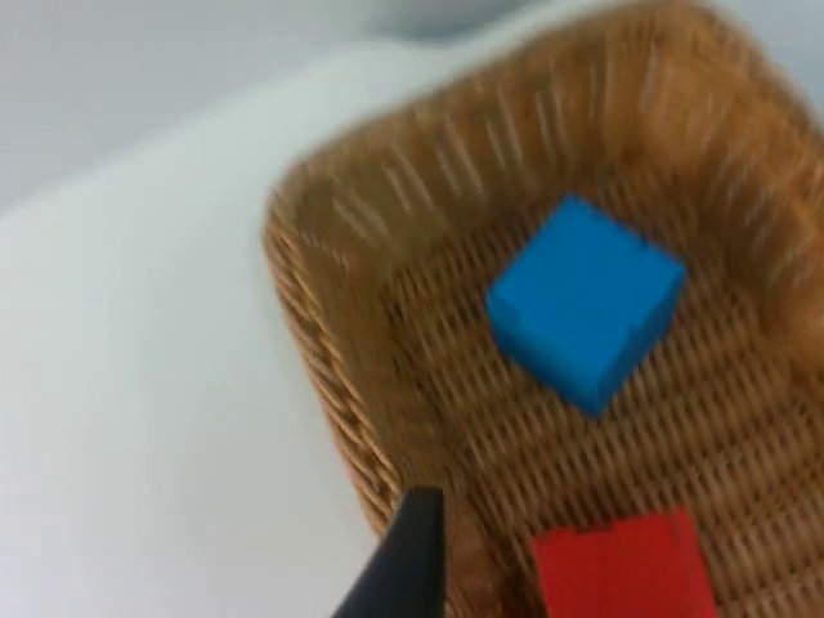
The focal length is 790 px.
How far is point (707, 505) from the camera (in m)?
0.29
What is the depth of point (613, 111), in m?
0.33
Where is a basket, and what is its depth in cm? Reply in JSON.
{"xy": [648, 110], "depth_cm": 32.9}
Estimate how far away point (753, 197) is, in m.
0.30
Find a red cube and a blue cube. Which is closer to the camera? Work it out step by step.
Red cube: pixel (636, 567), depth ≈ 24.5 cm
Blue cube: pixel (582, 303), depth ≈ 27.4 cm
Compare the depths: 24.5 < 27.4
Answer: red cube
